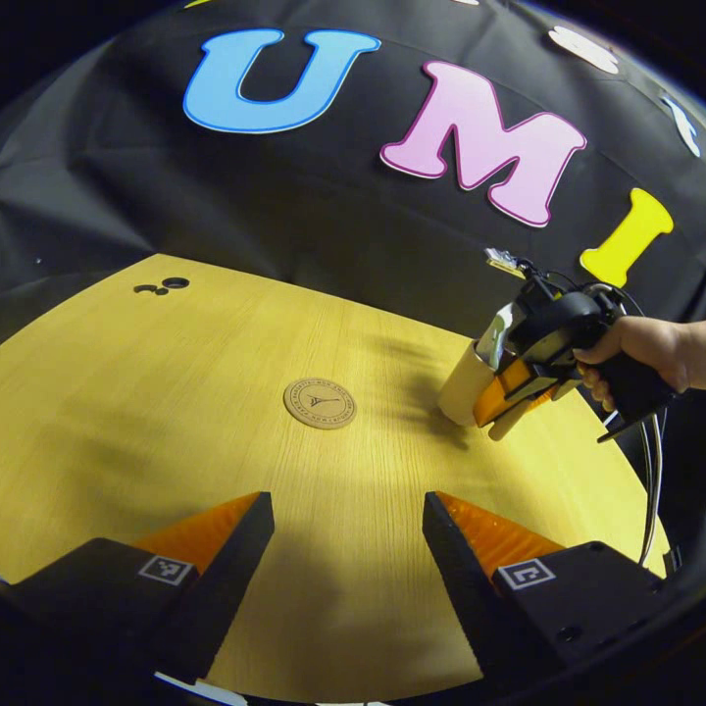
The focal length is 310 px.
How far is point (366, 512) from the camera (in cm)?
25.5
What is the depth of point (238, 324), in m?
0.461
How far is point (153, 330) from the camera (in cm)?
37.5
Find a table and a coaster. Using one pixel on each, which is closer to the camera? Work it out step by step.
Table: pixel (119, 412), depth ≈ 24.8 cm
Coaster: pixel (320, 403), depth ≈ 36.8 cm
Compare the depths: 24.8 < 36.8
Answer: table
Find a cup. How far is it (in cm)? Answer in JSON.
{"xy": [462, 384], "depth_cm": 35.1}
